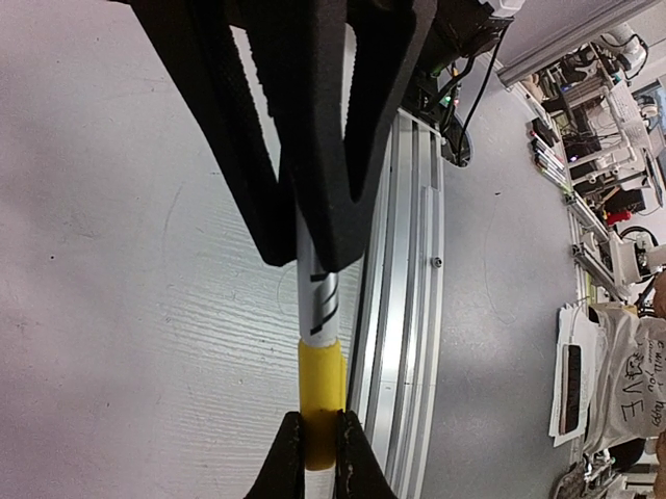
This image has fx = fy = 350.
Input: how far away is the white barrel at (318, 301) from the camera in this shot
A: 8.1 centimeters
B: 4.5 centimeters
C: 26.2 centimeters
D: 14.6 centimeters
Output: A: 8.1 centimeters
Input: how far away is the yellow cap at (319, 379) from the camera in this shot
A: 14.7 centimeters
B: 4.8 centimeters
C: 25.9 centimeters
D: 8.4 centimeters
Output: D: 8.4 centimeters
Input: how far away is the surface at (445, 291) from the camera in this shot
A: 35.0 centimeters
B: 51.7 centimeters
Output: A: 35.0 centimeters
